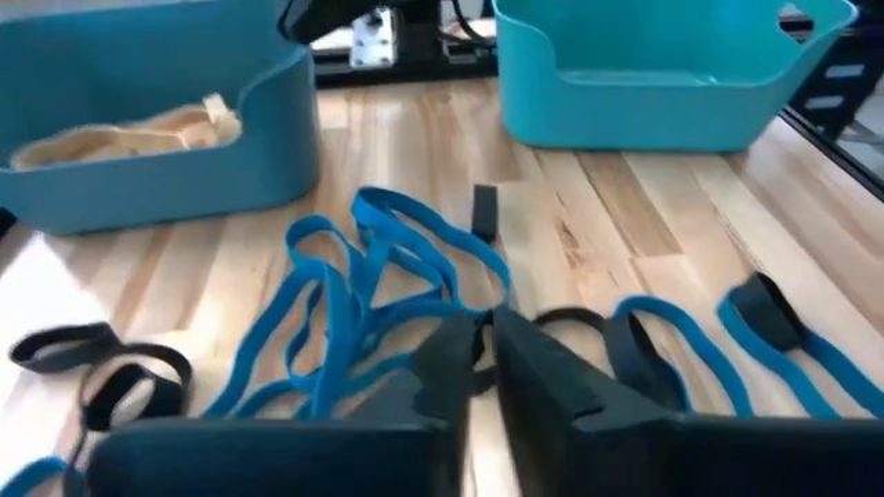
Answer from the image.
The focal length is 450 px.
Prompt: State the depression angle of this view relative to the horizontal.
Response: 46 deg.

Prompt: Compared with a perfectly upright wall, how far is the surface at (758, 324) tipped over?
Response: 22 deg.

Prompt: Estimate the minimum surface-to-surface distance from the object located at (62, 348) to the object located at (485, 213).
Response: 24.3 cm.

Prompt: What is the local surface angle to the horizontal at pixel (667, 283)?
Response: 0 deg.

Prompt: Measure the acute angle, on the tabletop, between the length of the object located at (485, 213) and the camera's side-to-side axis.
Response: 86 deg.

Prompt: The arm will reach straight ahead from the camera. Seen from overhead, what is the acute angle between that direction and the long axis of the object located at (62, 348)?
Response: 75 deg.

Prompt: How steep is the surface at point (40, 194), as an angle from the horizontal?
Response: 79 deg.

